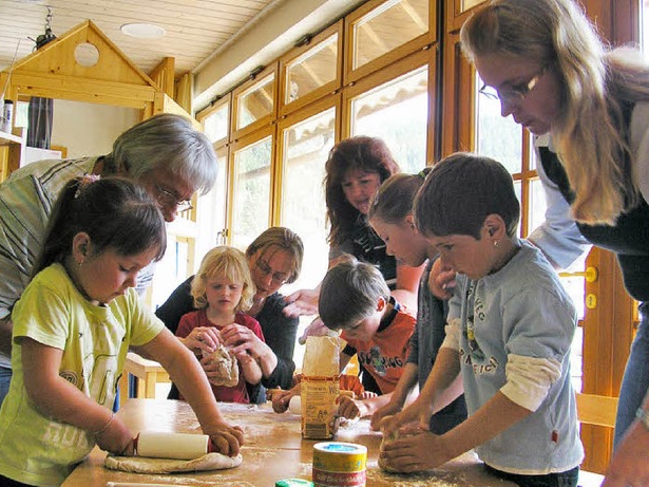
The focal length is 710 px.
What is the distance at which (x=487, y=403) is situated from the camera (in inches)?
46.8

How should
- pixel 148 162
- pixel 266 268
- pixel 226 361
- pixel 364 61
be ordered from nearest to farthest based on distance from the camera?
pixel 148 162 < pixel 226 361 < pixel 266 268 < pixel 364 61

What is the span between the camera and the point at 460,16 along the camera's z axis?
3786 millimetres

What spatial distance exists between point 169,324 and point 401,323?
994 mm

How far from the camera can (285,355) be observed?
2.74 m

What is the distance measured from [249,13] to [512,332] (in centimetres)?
524

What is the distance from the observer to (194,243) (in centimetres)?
665

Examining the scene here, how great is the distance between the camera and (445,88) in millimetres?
3905

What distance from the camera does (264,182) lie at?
6529mm

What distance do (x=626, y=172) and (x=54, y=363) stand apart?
1052 millimetres

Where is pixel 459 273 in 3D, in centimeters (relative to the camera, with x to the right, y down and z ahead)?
(26, 6, 137)

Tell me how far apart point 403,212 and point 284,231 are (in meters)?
0.89

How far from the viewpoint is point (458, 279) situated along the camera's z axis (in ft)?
4.93

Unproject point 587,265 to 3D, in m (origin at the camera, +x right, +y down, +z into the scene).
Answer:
(1.12, 0.09, 3.02)

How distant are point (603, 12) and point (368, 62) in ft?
6.55

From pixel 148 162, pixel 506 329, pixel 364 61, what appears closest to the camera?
pixel 506 329

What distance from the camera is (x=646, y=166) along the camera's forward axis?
3.89 feet

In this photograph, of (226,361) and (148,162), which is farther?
(226,361)

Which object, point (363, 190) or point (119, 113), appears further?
point (119, 113)

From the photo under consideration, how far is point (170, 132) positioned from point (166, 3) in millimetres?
4483

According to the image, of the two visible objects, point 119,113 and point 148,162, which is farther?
point 119,113

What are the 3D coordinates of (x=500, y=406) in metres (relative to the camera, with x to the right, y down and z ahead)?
(0.29, 0.27, 1.16)

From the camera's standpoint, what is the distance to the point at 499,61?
51.2 inches
